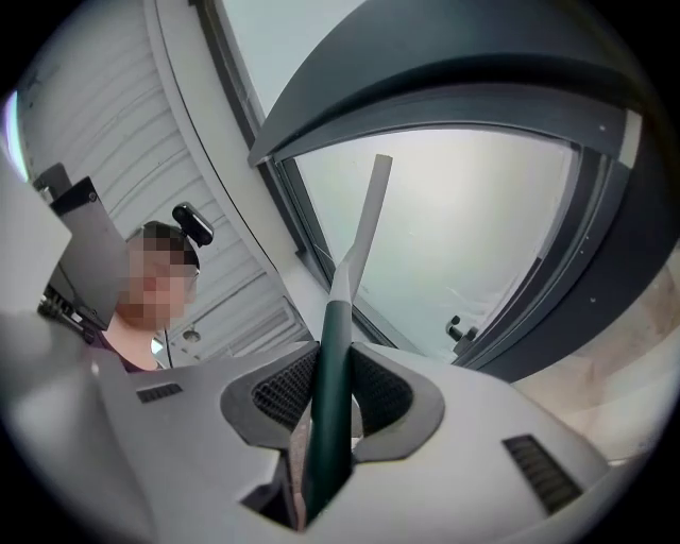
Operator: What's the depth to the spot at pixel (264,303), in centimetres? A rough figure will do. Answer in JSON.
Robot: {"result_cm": 204}
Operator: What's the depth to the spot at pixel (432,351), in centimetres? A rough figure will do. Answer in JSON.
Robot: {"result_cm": 54}
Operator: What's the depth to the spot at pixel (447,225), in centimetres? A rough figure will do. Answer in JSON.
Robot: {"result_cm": 26}
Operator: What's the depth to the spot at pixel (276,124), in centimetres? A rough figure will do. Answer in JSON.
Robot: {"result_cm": 30}
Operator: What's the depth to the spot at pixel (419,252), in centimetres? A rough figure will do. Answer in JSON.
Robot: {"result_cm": 36}
